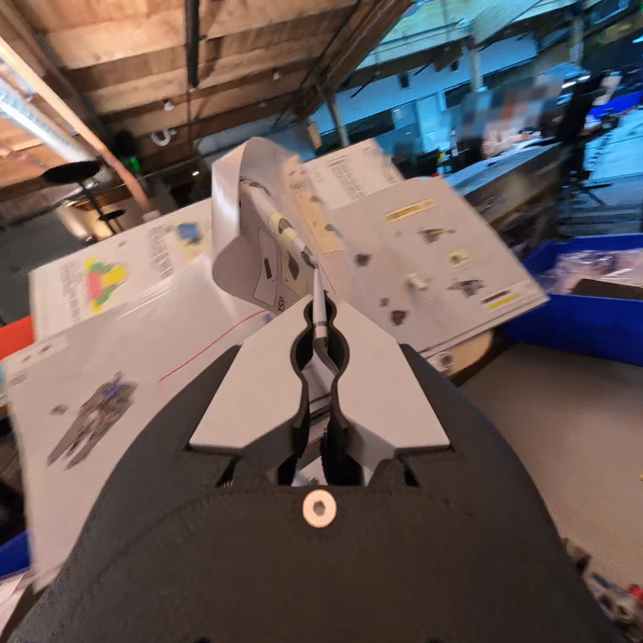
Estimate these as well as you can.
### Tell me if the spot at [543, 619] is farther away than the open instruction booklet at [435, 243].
Nope.

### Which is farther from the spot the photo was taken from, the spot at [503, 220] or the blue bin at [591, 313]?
The spot at [503, 220].

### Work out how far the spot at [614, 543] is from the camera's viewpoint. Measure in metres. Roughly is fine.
~0.23 metres.

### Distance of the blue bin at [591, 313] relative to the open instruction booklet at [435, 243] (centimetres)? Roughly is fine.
~25 centimetres.

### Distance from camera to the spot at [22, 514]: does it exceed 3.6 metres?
Nope.

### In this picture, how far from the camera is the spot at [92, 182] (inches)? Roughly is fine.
~180 inches.

